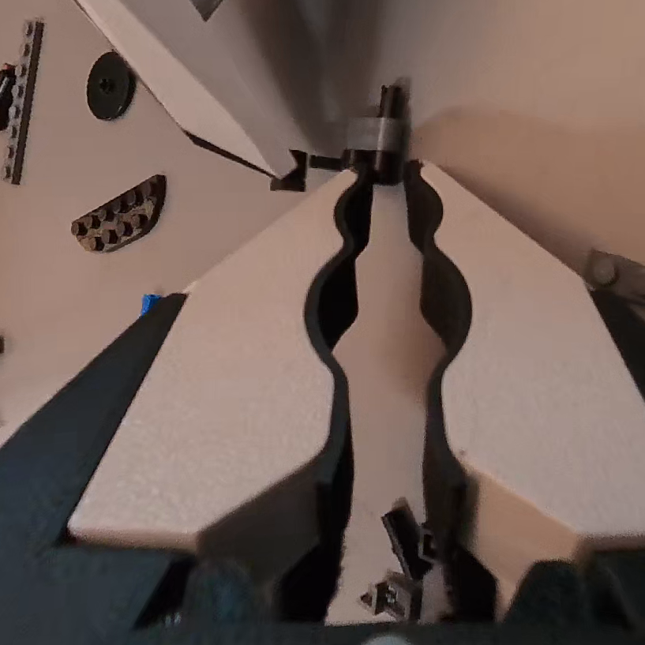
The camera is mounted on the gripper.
Operator: what depth is the spot at pixel (x=540, y=219) at
Robot: 133 millimeters
Operator: How far off is the spot at pixel (x=297, y=412) from whoever took this picture?
Robot: 79 millimeters
Operator: What's farther from the viewpoint: the spot at pixel (x=619, y=406) or the spot at pixel (x=74, y=63)?
Robot: the spot at pixel (x=74, y=63)
